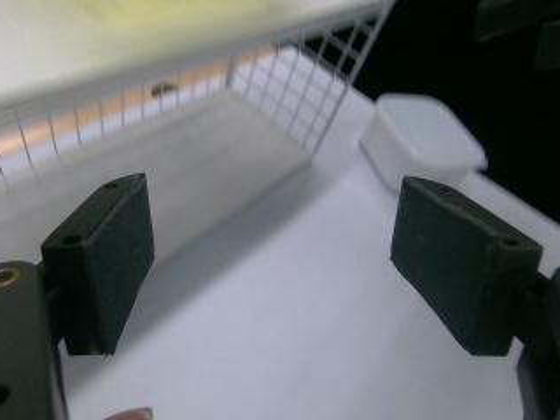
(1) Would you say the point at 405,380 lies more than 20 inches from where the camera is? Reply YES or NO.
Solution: NO.
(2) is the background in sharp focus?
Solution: no, the things beyond the gripper look soft and blurry.
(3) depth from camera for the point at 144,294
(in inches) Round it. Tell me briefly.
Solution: About 12 inches from the camera.
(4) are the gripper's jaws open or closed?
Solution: they're open, with a wide gap between them.
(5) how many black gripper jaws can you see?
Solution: there are two, one on each side.
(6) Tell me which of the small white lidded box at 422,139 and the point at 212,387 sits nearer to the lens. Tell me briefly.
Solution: It's the point at 212,387.
